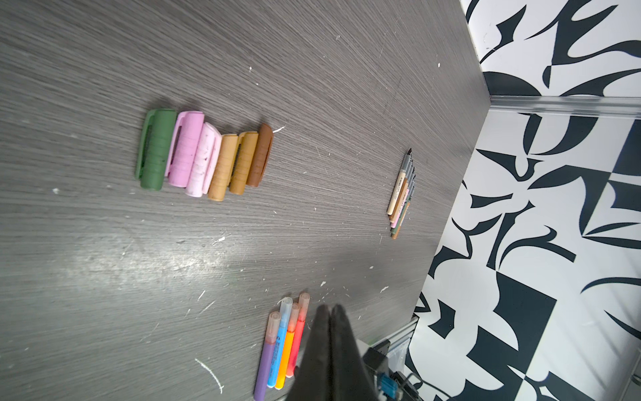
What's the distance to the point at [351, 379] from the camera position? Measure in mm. 59 millimetres
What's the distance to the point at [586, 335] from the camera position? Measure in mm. 535 millimetres
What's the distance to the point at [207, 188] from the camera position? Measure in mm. 189 millimetres
